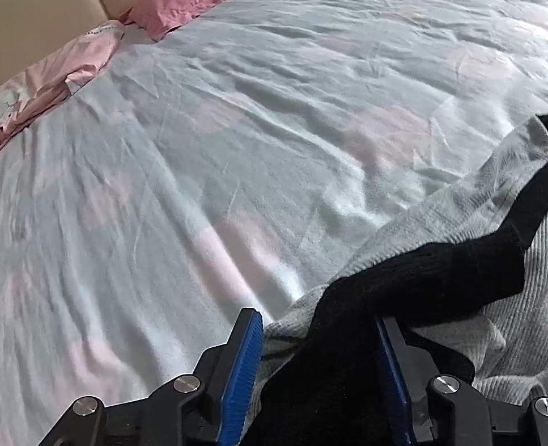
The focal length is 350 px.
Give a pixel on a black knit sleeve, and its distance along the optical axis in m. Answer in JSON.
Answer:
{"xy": [331, 411], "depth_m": 0.108}

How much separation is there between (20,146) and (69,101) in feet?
0.457

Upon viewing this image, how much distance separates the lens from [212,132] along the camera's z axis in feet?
1.084

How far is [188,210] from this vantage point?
27.1 cm

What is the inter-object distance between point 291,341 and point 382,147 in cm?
16.5

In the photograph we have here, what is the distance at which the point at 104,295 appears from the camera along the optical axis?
246mm

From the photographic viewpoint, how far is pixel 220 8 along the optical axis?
2.117 ft

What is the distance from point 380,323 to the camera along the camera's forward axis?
105 millimetres

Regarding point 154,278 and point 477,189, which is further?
point 154,278

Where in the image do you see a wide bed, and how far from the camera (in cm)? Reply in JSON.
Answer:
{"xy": [258, 99], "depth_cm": 34.2}

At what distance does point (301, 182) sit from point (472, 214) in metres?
0.128

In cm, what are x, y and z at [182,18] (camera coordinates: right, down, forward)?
(-21.5, -44.7, 65.9)

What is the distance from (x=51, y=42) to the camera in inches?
32.29

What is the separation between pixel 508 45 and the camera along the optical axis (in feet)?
0.936

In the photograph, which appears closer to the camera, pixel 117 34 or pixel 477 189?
pixel 477 189

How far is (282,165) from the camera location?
0.269 metres

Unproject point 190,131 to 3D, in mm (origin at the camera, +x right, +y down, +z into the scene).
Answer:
(-87, -94, 345)

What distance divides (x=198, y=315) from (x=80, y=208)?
0.215 meters

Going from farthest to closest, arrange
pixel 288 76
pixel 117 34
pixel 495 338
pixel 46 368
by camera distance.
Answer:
1. pixel 117 34
2. pixel 288 76
3. pixel 46 368
4. pixel 495 338
